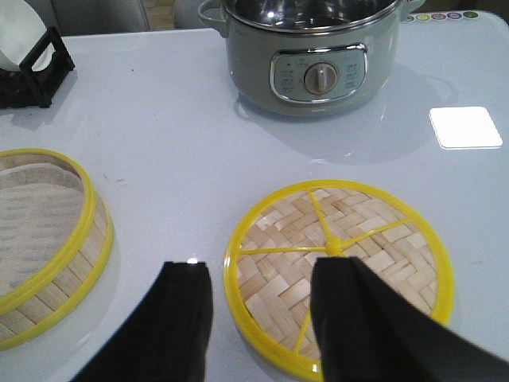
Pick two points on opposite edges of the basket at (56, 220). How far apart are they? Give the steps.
Real span ≈ 18.9 cm
Edges: (56, 153), (56, 322)
Span in the image = 322 - 153 = 169 px
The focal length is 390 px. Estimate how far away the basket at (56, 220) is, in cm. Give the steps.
Distance from the camera = focal length · real span / span in the image = 390 · 18.9 / 169 = 43.6 cm
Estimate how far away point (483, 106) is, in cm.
55.1
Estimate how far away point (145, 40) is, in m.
0.747
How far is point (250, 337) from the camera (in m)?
0.346
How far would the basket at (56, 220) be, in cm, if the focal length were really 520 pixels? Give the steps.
Distance from the camera = focal length · real span / span in the image = 520 · 18.9 / 169 = 58.2 cm
